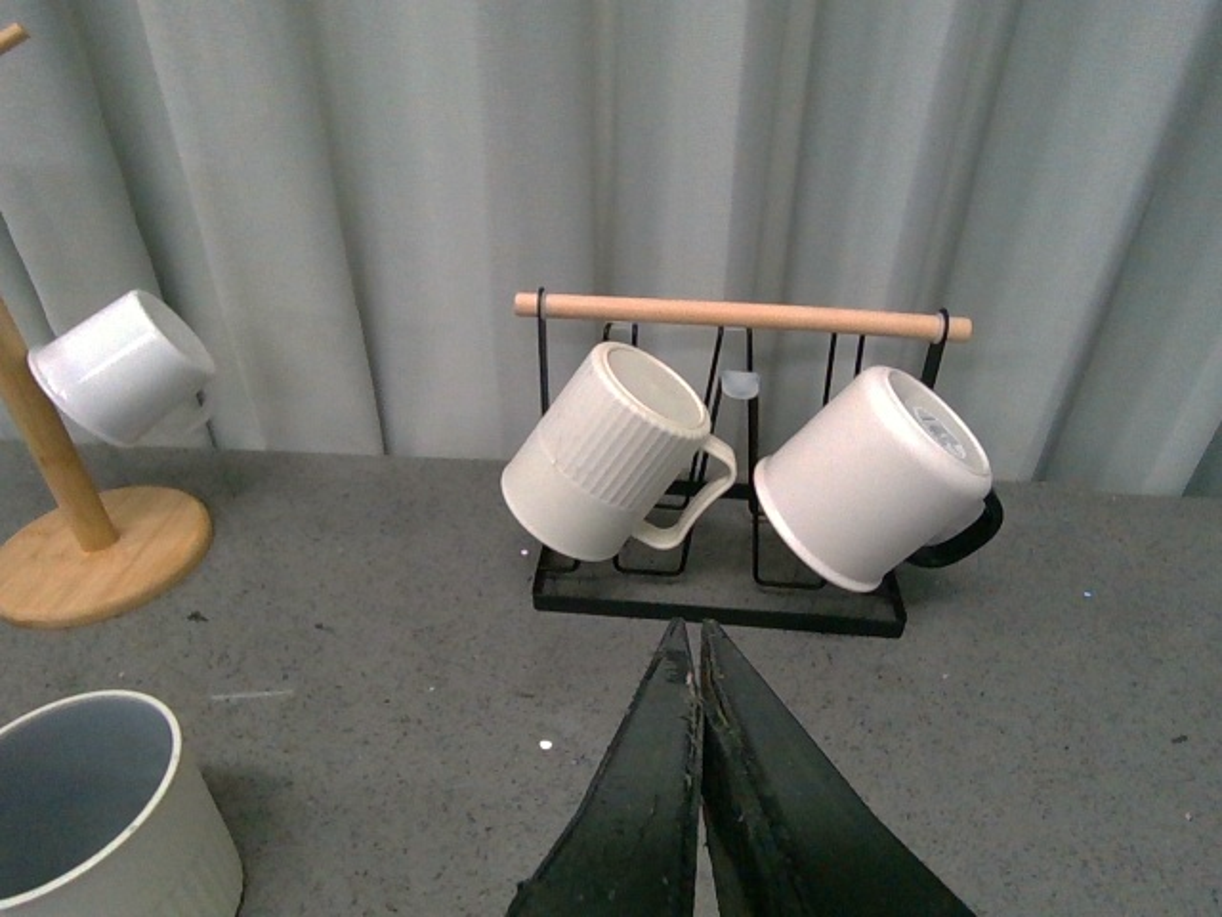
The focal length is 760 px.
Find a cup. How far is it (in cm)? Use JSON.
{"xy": [625, 425], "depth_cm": 37.5}
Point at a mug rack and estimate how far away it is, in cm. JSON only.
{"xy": [732, 572], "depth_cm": 49.8}
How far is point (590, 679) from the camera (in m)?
0.426
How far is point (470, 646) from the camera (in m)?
0.444
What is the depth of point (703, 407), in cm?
41.3
